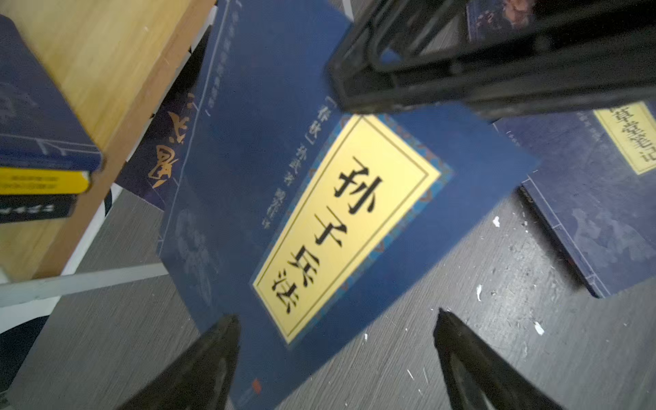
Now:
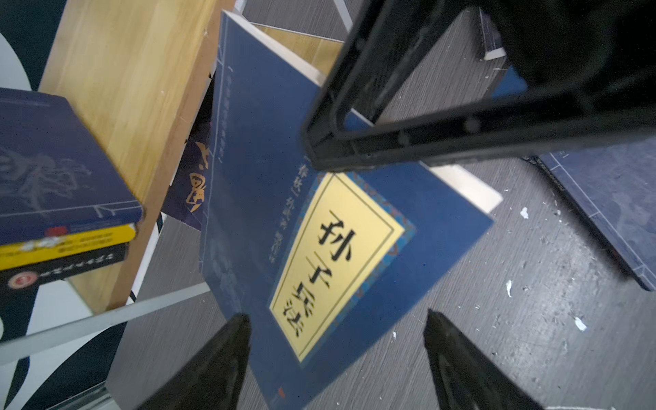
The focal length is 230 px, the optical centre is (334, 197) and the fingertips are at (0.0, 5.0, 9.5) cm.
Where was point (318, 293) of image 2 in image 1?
[324, 255]
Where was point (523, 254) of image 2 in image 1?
[493, 260]
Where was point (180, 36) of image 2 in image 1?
out of view
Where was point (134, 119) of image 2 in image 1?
[103, 56]
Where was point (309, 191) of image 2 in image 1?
[328, 137]
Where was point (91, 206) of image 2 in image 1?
[32, 139]
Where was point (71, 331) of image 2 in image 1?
out of view
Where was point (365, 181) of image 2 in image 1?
[398, 123]
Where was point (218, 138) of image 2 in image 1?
[209, 88]
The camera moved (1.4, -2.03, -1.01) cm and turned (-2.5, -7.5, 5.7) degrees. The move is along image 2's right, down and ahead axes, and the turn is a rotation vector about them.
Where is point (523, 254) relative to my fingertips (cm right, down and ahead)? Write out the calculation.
In image 1: (493, 260)
Lens distortion: small
With the camera's turn undone = (493, 260) rotated by (2.5, 7.5, -5.7) degrees = (546, 236)
Parallax in x = 546 - 523 = 23 px
Pixels from centre = 546 - 334 = 212 px
Depth = (focal length * move right - pixels from centre * move ahead) / parallax = (230 * 1.4 - 212 * (-1.01)) / 23 = (322 - (-214.12)) / 23 = 536.12 / 23 = 23.3 cm
Right of the camera ~ 19.2 cm
Down from the camera ~ 5.4 cm
From the fingertips = (right, down, depth) - fingertips = (19.2, 5.4, 23.3) - (0.0, 5.0, 9.5) = (19.2, 0.4, 13.8) cm
Between the fingers? no
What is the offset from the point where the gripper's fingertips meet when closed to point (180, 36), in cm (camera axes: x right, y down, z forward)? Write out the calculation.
In image 1: out of view, so can't triangulate
Depth by eye ~ 14.8 cm
Right of the camera ~ -10.0 cm
Down from the camera ~ -9.7 cm
From the fingertips = (right, down, depth) - fingertips = (-10.0, -9.7, 14.8) - (0.0, 5.0, 9.5) = (-10.0, -14.7, 5.3) cm
Between the fingers? no
